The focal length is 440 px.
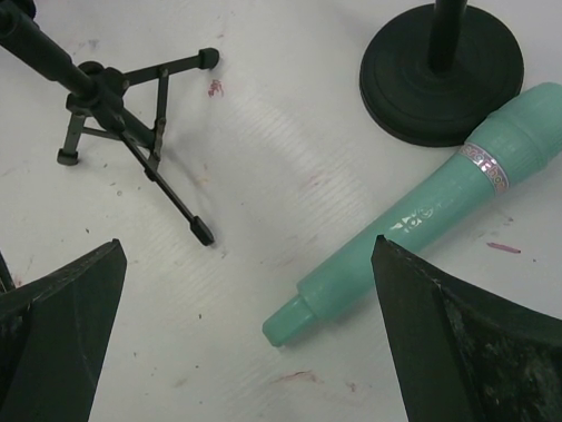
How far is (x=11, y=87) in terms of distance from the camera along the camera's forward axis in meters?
0.411

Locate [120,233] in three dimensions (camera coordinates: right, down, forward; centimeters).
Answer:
(-12.8, 1.8, 34.4)

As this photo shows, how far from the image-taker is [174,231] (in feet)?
1.098

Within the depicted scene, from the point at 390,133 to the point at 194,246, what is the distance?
16.6 cm

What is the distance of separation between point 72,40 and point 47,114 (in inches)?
3.08

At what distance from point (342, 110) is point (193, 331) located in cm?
19.5

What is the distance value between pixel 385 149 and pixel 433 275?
21.6cm

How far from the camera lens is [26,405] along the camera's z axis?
89 mm

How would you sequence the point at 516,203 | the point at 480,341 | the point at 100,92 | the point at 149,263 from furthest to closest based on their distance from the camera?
the point at 149,263
the point at 516,203
the point at 100,92
the point at 480,341

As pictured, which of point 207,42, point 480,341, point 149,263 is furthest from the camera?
point 207,42

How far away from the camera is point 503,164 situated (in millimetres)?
256

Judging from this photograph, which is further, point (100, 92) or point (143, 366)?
point (143, 366)

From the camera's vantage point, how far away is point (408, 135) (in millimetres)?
303

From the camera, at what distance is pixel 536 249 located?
27.6 centimetres

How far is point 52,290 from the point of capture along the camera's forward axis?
0.100 meters

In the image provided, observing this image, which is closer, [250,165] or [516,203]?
[516,203]

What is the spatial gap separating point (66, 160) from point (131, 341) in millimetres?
160

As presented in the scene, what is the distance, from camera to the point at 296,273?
306 millimetres

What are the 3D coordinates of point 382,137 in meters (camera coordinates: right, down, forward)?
(0.073, -0.053, 0.316)

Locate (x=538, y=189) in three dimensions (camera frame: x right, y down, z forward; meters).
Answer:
(0.165, -0.014, 0.284)

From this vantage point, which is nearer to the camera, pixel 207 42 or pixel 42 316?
pixel 42 316

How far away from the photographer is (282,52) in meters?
0.352

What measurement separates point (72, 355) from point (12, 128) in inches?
14.52
